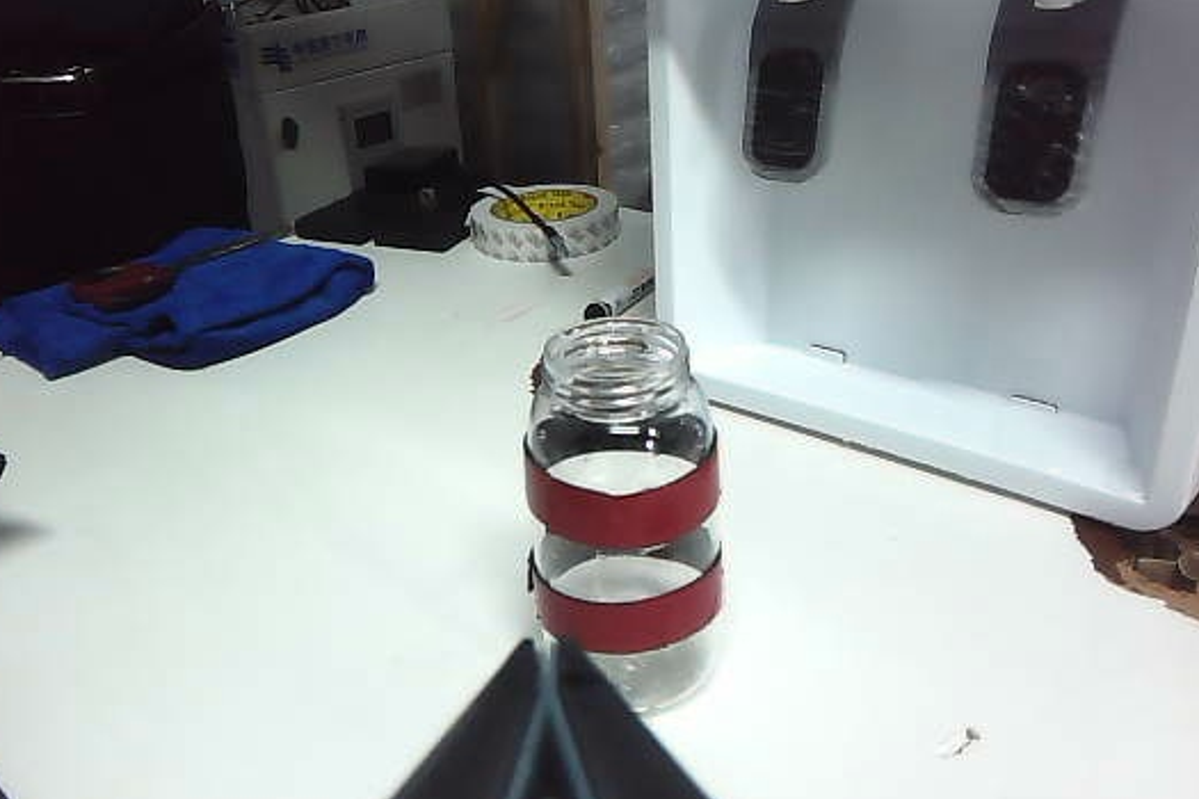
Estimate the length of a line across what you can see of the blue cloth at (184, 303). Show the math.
True size ≈ 22.0 cm
Opposite edges: (19, 359), (341, 251)
Size in the image = sqrt((341 - 19)^2 + (359 - 251)^2) = 340 px
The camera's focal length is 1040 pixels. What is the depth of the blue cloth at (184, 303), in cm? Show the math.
Depth = focal length * true size / size in the image = 1040 * 22.0 / 340 = 67.3 cm
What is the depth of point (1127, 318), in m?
0.429
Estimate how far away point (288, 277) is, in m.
0.701
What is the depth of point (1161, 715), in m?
0.341
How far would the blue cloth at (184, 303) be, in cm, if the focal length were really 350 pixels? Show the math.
Depth = focal length * true size / size in the image = 350 * 22.0 / 340 = 22.6 cm
